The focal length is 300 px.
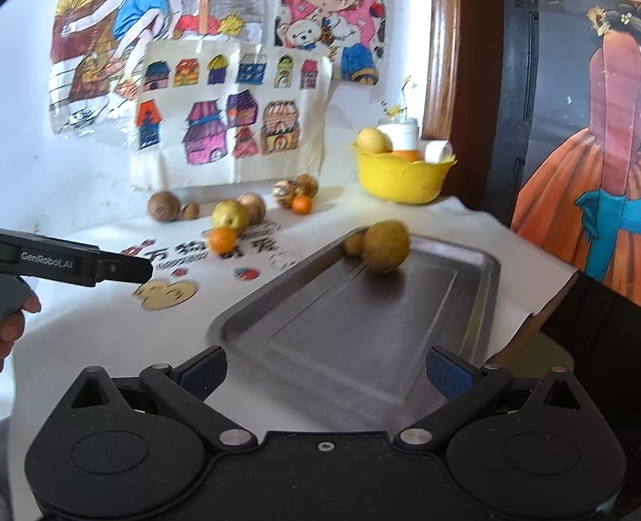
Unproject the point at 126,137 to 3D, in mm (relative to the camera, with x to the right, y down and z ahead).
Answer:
(-314, -203, 400)

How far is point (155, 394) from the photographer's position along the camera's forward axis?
6.7cm

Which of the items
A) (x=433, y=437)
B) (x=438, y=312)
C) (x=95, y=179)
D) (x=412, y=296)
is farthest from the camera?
(x=95, y=179)

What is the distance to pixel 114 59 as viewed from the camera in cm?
32.4

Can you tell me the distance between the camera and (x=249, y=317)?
0.261 meters

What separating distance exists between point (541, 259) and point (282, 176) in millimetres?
490

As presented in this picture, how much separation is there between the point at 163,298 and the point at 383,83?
622mm

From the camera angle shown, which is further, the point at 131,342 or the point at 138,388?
the point at 131,342

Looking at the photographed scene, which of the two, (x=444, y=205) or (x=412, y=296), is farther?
(x=444, y=205)

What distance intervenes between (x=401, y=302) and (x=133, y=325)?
258 millimetres

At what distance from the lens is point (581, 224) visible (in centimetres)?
55.1

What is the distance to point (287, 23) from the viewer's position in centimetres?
44.3

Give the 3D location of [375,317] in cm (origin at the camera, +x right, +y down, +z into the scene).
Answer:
(5.0, 5.2, 27.4)

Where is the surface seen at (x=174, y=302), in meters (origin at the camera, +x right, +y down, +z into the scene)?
(-0.144, 0.040, 0.279)

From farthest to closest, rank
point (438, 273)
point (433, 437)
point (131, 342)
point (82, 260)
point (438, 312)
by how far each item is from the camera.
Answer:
point (438, 273), point (438, 312), point (131, 342), point (82, 260), point (433, 437)

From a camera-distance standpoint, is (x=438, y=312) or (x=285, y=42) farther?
(x=285, y=42)

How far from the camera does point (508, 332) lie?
252 millimetres

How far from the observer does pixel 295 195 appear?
19.98 inches

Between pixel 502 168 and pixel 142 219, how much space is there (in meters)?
0.841

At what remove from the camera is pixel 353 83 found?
1.873 feet

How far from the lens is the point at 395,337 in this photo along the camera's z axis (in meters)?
0.250

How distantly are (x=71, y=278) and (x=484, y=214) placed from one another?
64.5cm

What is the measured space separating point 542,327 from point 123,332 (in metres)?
0.913
